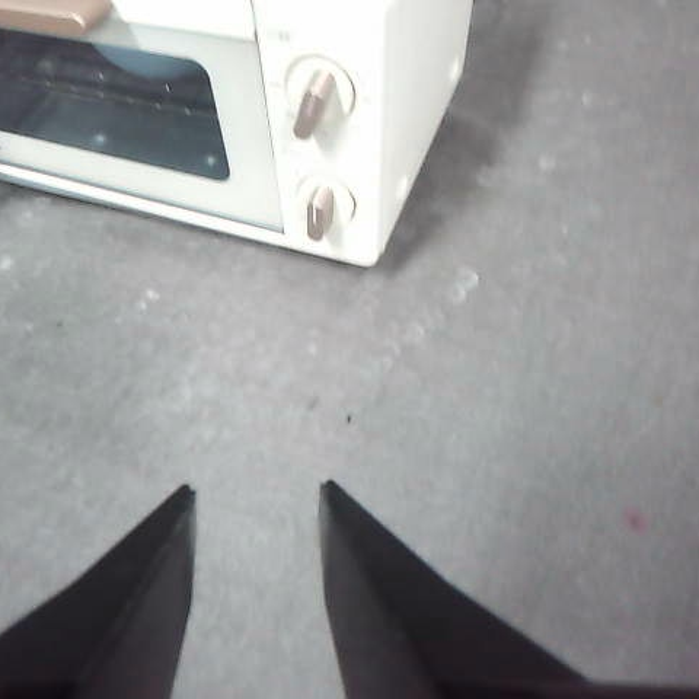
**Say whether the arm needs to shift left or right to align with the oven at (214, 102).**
left

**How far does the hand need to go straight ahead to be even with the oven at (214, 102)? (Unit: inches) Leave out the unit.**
11.5

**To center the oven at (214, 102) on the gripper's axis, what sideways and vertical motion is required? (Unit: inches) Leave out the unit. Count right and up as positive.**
-0.9, 2.6

